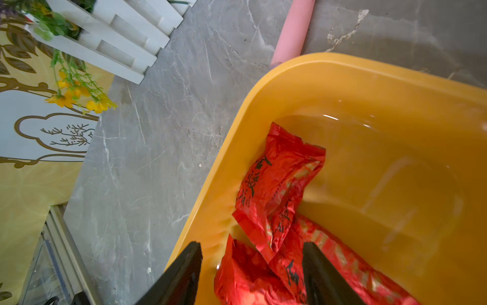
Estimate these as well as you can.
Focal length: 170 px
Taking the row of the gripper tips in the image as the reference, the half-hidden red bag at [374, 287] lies below it.
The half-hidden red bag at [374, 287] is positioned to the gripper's right.
